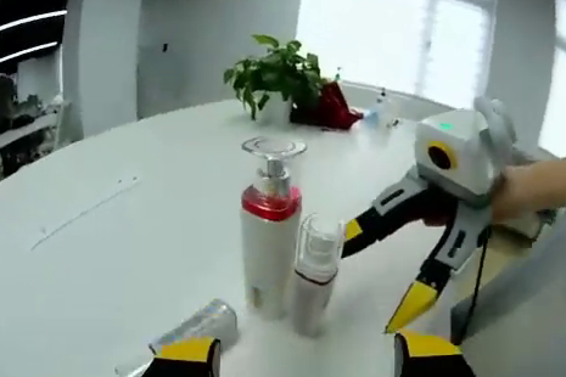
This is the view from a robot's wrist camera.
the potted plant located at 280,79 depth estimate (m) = 0.789
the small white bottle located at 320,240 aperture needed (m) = 0.032
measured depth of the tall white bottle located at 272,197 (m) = 0.178
